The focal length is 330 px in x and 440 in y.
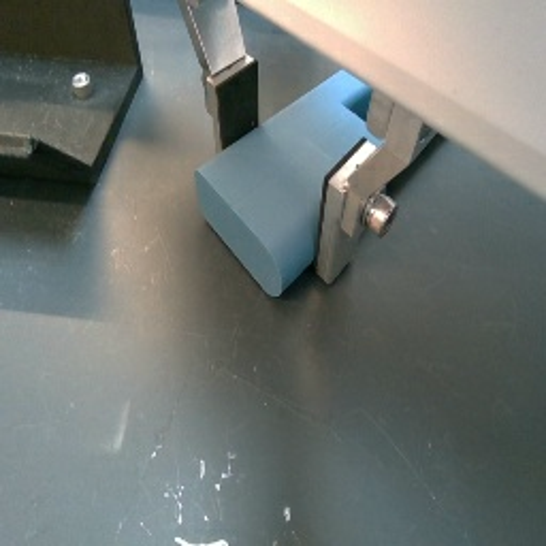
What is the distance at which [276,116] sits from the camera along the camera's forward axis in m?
0.160

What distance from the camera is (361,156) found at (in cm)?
11.5

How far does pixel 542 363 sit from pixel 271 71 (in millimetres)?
183

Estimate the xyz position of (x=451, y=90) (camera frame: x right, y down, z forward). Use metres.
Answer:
(0.036, -0.026, 0.064)

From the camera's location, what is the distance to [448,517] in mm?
100

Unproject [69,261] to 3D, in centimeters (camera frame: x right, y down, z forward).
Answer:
(-8.2, -0.4, 13.8)

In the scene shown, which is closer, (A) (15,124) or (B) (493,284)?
(B) (493,284)

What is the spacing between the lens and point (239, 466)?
10.4cm

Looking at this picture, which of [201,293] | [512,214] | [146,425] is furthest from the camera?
[512,214]

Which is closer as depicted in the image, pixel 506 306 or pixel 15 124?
pixel 506 306

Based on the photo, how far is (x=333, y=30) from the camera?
0.076 metres

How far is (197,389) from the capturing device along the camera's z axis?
0.115m

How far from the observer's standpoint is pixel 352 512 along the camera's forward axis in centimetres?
9.9

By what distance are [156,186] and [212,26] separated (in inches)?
2.39

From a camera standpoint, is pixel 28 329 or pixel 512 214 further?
pixel 512 214

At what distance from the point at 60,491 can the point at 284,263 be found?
0.295ft

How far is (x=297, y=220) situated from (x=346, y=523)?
7.8cm

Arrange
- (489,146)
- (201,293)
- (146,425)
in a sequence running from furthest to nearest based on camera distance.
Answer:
(201,293) > (146,425) > (489,146)

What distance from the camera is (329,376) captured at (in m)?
0.119

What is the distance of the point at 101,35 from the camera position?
18.7 centimetres

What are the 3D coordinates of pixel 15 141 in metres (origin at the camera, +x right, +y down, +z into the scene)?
(-0.088, -0.034, 0.115)

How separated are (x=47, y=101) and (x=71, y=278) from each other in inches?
3.59

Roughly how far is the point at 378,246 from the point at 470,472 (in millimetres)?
73
